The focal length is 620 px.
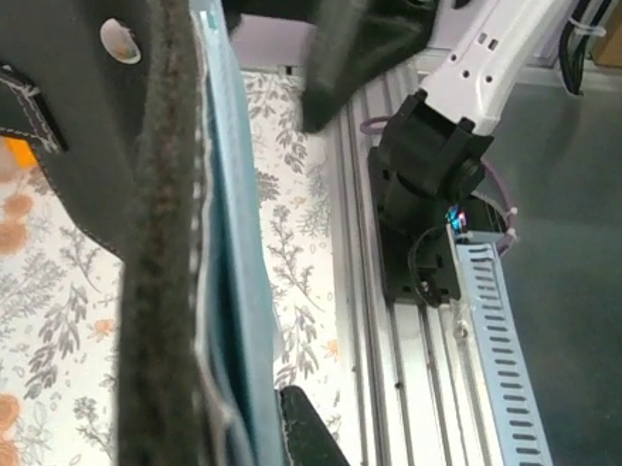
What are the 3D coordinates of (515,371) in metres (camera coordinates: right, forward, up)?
(0.173, 0.559, -0.119)

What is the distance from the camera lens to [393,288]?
585mm

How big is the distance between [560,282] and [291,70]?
1.341 ft

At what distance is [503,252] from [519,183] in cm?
10.8

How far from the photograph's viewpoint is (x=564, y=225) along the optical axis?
0.680m

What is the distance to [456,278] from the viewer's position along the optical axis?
60.1 centimetres

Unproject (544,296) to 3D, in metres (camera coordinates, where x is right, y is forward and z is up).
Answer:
(0.219, 0.616, -0.059)

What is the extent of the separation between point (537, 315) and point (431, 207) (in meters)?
0.140

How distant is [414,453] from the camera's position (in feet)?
1.644

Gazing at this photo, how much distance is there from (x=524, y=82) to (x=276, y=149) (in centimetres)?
36.5

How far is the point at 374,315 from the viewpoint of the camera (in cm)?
57.5

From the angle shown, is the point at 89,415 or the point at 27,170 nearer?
the point at 89,415

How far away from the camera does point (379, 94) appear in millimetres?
779

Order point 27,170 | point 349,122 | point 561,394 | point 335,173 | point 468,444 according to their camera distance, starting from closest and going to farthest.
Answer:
1. point 468,444
2. point 561,394
3. point 27,170
4. point 335,173
5. point 349,122

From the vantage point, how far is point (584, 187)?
2.365 feet

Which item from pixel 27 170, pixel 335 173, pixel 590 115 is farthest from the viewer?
pixel 590 115

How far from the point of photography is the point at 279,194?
0.649 meters

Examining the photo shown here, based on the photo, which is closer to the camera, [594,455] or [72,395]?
[72,395]

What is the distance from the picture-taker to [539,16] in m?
0.468

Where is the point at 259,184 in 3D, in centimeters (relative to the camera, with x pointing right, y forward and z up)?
(-5.6, 65.3, 5.2)

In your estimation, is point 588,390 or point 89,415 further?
point 588,390

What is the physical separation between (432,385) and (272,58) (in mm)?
472
